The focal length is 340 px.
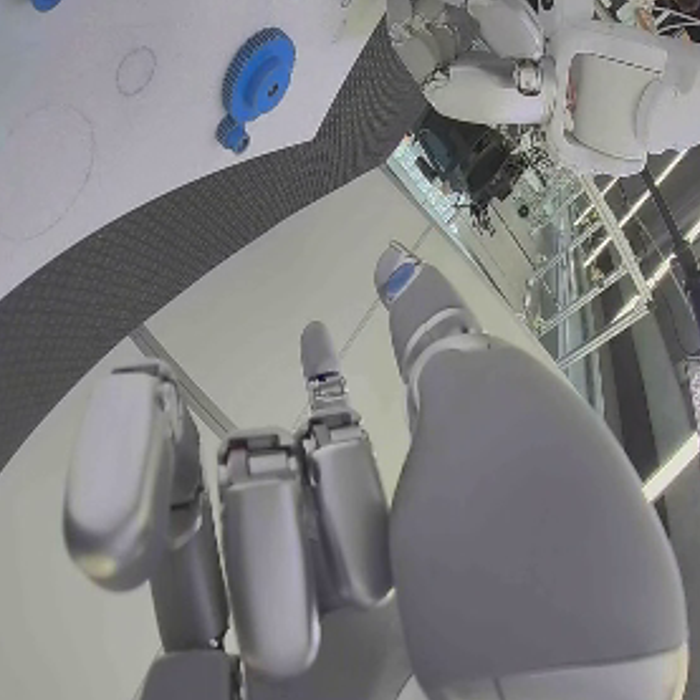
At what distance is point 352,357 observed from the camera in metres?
1.362

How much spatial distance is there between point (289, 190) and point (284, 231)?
0.747 m

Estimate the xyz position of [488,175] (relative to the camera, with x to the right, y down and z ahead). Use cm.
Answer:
(83.4, -90.0, 193.7)

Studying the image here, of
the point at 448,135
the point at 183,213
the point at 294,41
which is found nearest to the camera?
the point at 294,41

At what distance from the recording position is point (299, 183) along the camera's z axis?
47.1 centimetres

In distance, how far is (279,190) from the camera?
1.433 ft

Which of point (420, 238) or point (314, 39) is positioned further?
point (420, 238)

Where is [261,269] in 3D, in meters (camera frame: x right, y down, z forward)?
(-0.300, -0.218, 1.141)

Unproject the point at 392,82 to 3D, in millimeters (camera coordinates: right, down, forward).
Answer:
(50, -316, 449)

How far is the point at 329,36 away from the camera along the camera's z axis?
26.2cm

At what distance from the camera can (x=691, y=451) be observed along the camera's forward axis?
0.950 metres

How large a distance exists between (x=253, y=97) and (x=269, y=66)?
0.065ft

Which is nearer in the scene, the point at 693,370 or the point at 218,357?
the point at 693,370

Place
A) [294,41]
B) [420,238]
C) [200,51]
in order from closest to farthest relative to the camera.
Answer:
[200,51]
[294,41]
[420,238]

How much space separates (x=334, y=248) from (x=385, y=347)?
386 mm

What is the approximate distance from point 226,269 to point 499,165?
5.538ft

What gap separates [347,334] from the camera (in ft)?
4.445

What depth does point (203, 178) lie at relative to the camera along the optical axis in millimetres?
280

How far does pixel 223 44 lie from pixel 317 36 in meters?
0.100

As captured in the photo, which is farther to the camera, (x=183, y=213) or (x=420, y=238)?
(x=420, y=238)

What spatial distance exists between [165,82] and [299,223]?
1.075m

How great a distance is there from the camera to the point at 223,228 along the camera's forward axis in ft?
1.242

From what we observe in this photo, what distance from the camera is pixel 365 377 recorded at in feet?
4.543
